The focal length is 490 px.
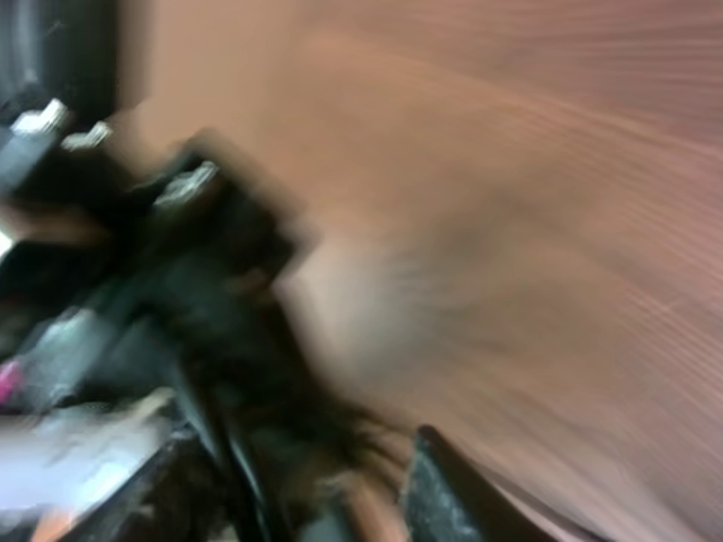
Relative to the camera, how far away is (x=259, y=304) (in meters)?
0.150

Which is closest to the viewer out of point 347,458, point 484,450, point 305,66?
point 347,458

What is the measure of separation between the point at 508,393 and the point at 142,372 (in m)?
0.259

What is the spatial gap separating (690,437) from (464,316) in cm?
16.1

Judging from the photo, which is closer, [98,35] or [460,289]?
[98,35]

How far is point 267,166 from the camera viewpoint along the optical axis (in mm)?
760

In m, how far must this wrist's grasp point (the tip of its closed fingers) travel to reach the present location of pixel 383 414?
0.344

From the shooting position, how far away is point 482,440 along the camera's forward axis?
0.343 metres

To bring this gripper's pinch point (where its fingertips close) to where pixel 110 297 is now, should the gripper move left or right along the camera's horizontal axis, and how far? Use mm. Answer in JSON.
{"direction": "left", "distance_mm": 71}

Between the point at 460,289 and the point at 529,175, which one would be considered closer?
the point at 529,175

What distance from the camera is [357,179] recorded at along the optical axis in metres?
0.546

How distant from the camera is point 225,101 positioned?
0.801 meters

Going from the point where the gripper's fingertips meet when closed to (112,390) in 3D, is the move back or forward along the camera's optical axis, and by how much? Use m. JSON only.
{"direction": "forward", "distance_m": 0.053}

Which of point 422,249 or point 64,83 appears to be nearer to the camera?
point 64,83

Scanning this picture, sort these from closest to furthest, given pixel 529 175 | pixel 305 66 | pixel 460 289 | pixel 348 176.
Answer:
pixel 529 175 → pixel 460 289 → pixel 348 176 → pixel 305 66

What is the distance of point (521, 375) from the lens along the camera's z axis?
0.331m

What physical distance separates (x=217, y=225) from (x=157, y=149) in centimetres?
71.5

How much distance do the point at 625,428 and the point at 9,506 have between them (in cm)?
39.2

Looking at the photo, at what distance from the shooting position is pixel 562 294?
32.3 centimetres

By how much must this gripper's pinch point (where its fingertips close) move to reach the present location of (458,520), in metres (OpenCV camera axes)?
(0.021, -0.002, -0.030)

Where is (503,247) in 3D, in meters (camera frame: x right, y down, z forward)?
(0.103, -0.017, 0.368)

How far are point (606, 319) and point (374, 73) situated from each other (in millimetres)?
399

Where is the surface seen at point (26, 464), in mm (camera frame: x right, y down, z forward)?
(-233, 135, 320)

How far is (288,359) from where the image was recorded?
0.483 feet

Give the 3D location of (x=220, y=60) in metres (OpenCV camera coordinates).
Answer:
(-0.228, -0.341, 0.771)

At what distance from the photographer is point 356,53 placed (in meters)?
0.617

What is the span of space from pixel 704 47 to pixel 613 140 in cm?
6.4
